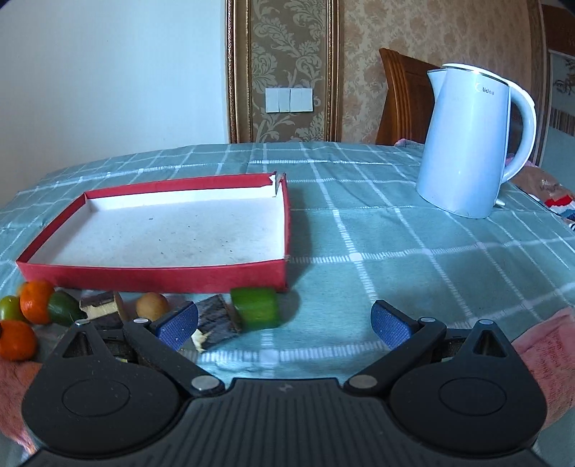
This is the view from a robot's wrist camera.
**Question:** For this photo, is pixel (160, 357) or the red tray at (154, 276) closer to the camera?
**Answer:** Going with pixel (160, 357).

**Question:** For this photo, is the green chunk at (256, 309) or the pale blue electric kettle at (470, 143) closer to the camera?
**Answer:** Going with the green chunk.

**Question:** For this photo, is pixel (315, 44) or pixel (197, 207) closer to the camera?
**Answer:** Going with pixel (197, 207).

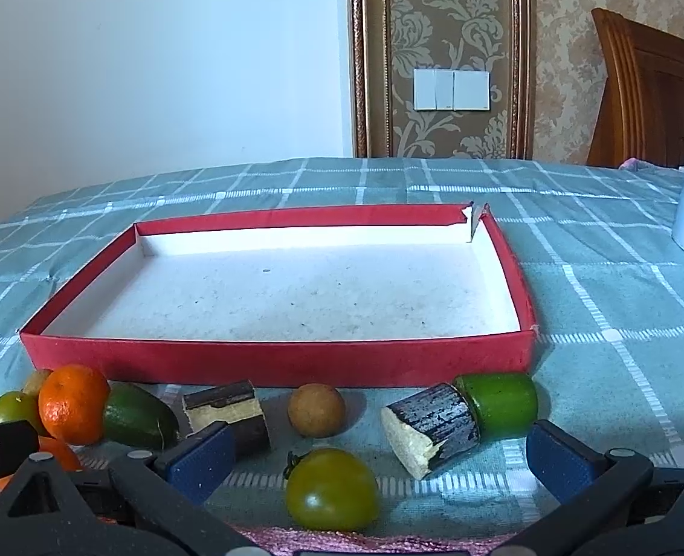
**Question:** For this photo, is the longan at (316, 411) or the green tomato at (332, 489) closer to the camera?
**Answer:** Going with the green tomato.

**Question:** For this photo, is pixel (333, 444) or pixel (452, 440) closer to the camera?
**Answer:** Going with pixel (452, 440).

**Question:** For this photo, is the shallow red box at (278, 360) or pixel (490, 288) closer to the camera?
**Answer:** Going with the shallow red box at (278, 360).

